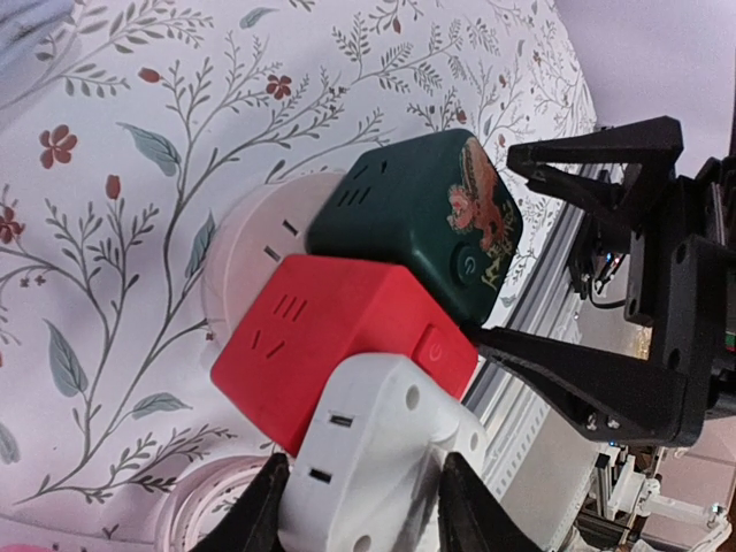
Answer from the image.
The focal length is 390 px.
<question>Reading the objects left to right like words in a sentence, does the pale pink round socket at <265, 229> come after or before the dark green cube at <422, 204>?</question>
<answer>Before</answer>
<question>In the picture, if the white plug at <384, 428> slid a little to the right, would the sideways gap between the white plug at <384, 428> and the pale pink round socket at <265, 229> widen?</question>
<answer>Yes</answer>
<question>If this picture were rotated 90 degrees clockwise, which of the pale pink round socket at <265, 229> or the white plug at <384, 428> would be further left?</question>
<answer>The white plug</answer>
